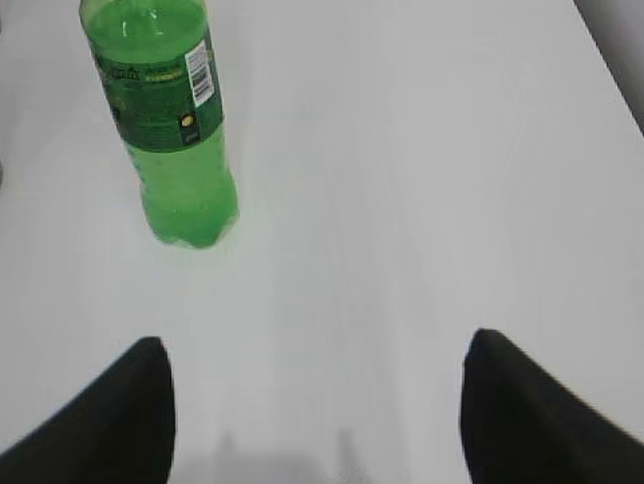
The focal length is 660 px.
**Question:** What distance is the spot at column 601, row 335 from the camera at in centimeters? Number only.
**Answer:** 38.1

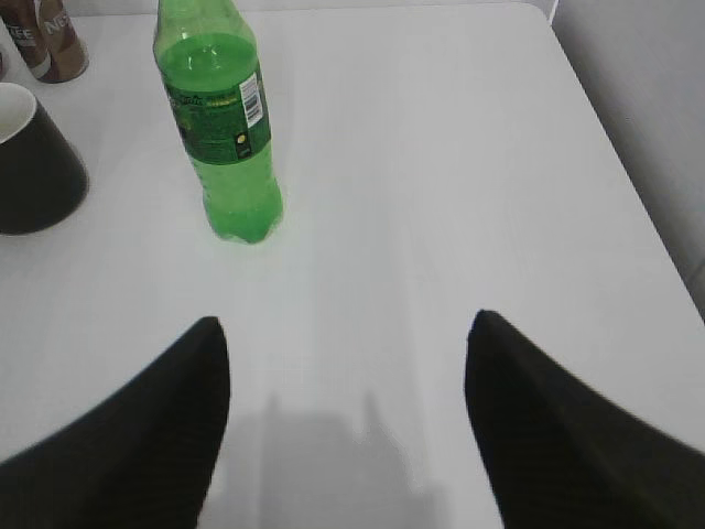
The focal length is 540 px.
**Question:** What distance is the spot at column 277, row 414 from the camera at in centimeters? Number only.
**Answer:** 34.3

